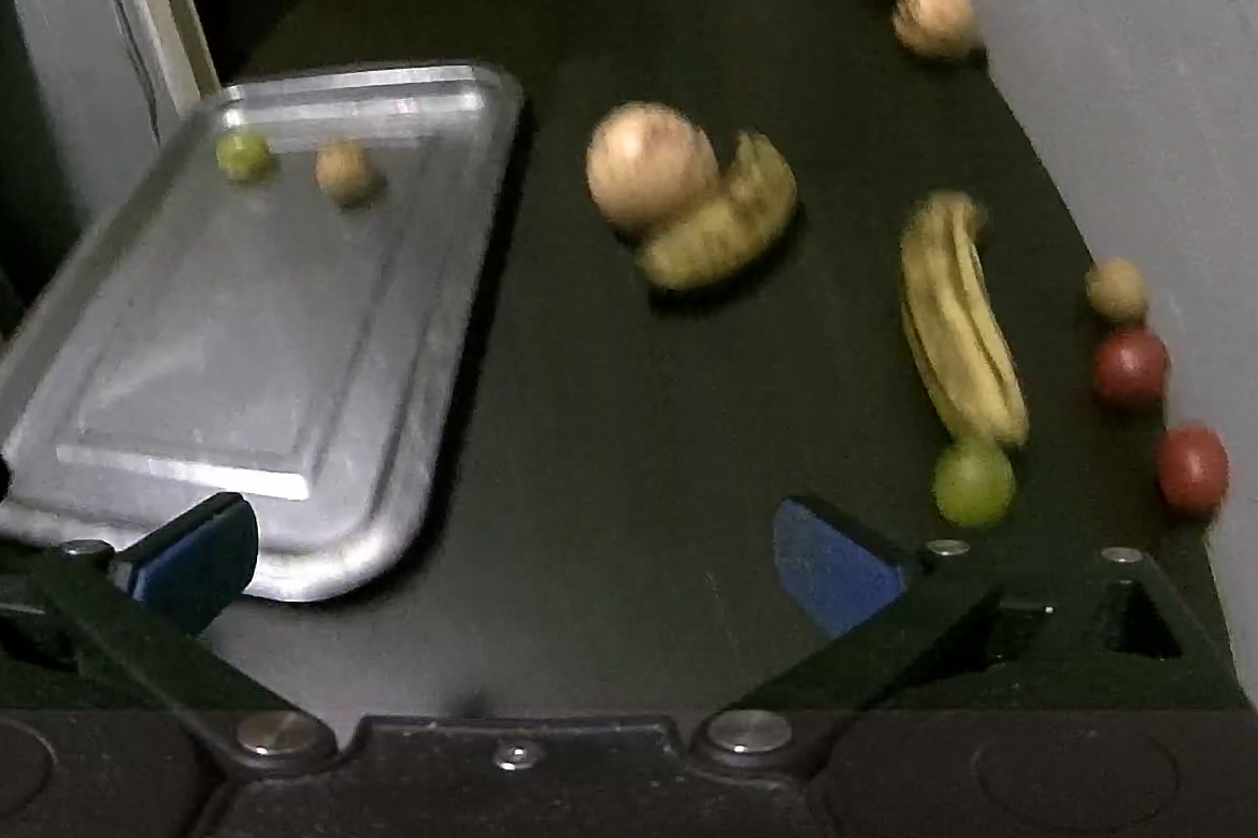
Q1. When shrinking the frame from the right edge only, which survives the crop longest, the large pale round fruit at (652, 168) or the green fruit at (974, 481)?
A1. The large pale round fruit

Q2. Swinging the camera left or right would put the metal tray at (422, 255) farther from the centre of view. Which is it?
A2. Right

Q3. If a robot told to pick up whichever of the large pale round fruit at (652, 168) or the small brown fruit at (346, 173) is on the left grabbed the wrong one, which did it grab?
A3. The large pale round fruit

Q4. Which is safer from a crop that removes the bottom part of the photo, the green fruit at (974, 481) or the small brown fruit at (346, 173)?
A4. The small brown fruit

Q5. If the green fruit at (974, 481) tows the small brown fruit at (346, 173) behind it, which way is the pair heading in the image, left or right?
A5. Right

